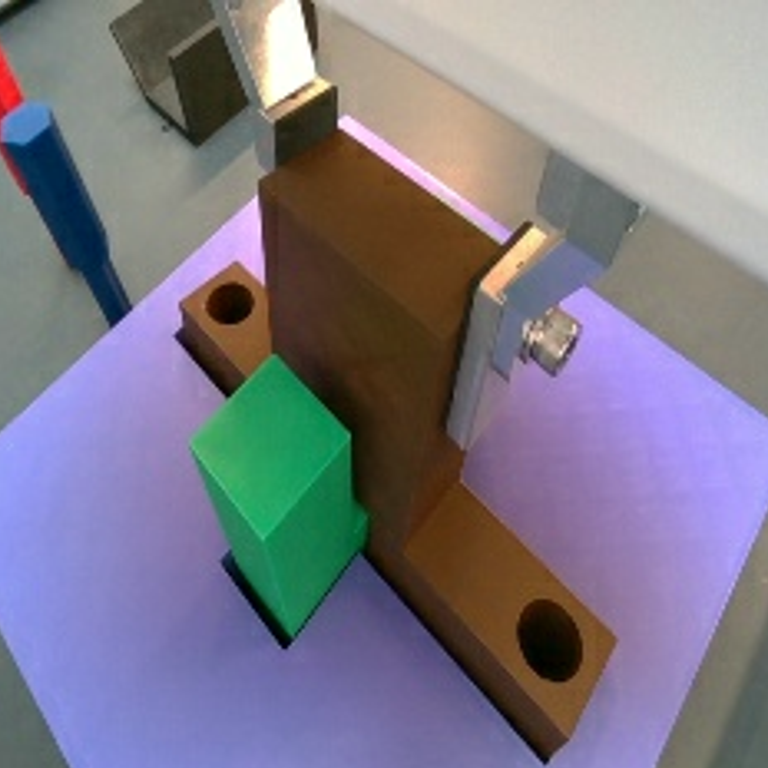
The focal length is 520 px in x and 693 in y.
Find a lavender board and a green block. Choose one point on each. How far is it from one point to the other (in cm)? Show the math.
Lavender board: at (87, 531), depth ≈ 18.7 cm
Green block: at (273, 465), depth ≈ 13.2 cm
Gap in the image plane ≈ 7.8 cm
Depth gap = 18.7 - 13.2 = 5.5 cm
Total distance = sqrt(gap in the image plane^2 + depth gap^2) = sqrt(7.8^2 + 5.5^2) = 9.5 cm
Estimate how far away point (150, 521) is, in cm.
18.8
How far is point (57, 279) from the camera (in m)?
0.315
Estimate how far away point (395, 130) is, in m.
0.354
